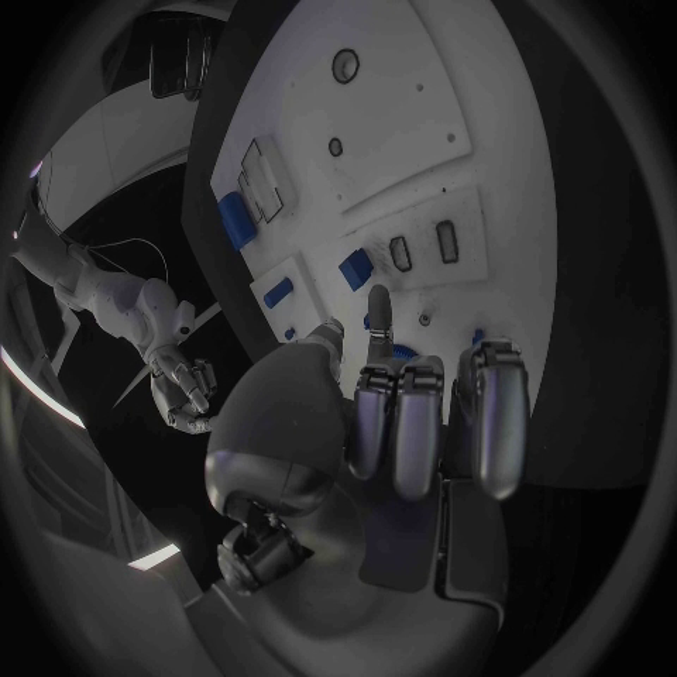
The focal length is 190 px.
What is the distance between the camera and the spot at pixel <367, 160>?
1. 5.2 cm 2. 11.2 cm 3. 24.1 cm
2
If I drew a straight line from the spot at pixel <332, 248> to the spot at pixel <367, 160>, how long would it be?
1. 58.8 cm 2. 15.6 cm 3. 8.1 cm 4. 30.3 cm
3
Find the distance between the spot at pixel <402, 250> and the camera.
1. 21.6 cm 2. 13.4 cm
2
